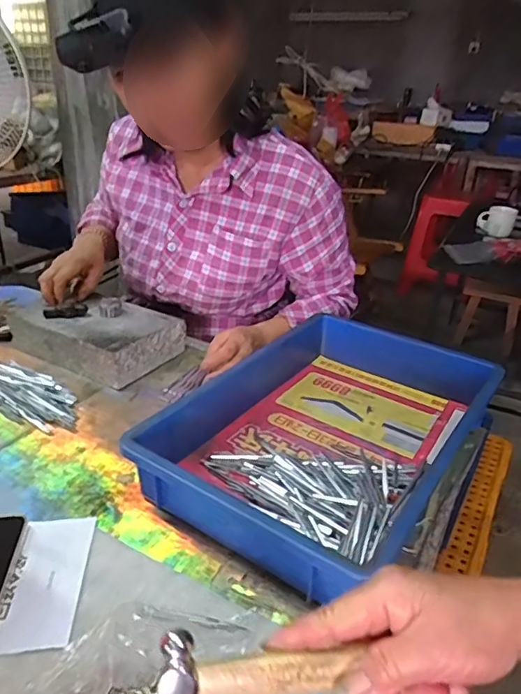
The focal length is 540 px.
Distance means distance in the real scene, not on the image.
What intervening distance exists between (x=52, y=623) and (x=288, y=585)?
202 millimetres

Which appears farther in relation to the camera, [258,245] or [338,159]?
[338,159]

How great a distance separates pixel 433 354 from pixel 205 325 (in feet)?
1.32

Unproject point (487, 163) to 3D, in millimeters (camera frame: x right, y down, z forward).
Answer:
(881, -715, 2099)

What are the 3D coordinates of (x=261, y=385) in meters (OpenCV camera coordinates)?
(0.001, 0.053, 0.757)

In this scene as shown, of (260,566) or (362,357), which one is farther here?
(362,357)

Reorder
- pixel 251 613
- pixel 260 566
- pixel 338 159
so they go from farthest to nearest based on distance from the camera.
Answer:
pixel 338 159, pixel 260 566, pixel 251 613

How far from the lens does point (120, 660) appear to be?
395 mm

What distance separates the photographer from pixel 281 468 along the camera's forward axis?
598mm

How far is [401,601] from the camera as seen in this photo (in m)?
0.28

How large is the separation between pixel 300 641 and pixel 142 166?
2.461 feet

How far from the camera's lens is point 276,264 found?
2.812 feet

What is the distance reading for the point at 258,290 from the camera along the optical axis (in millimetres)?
910

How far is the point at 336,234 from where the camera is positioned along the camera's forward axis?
86.5cm

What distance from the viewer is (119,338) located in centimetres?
78.6

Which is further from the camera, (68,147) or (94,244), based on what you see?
(68,147)

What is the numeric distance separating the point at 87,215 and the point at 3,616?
749 millimetres

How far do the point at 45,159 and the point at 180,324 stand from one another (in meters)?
1.23

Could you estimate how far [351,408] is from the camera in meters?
0.74

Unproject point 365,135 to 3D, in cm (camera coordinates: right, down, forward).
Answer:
(47.6, -95.7, 244.8)

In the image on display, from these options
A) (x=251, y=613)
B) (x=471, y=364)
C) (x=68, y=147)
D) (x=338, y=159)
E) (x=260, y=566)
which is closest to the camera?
(x=251, y=613)

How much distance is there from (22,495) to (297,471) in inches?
11.58

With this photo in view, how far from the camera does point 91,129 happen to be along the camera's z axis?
1.50 meters
